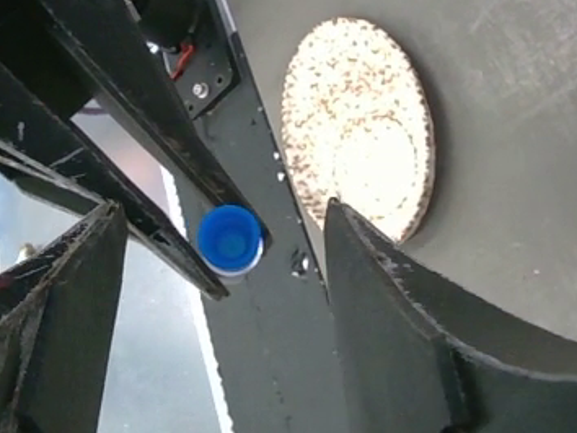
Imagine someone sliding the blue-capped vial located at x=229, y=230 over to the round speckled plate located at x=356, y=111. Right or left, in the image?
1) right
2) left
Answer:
1
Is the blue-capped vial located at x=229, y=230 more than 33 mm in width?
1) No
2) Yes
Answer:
1
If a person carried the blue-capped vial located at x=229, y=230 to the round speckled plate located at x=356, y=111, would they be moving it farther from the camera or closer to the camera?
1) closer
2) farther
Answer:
2
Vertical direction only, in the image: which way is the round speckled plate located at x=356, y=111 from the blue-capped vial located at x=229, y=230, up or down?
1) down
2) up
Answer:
2
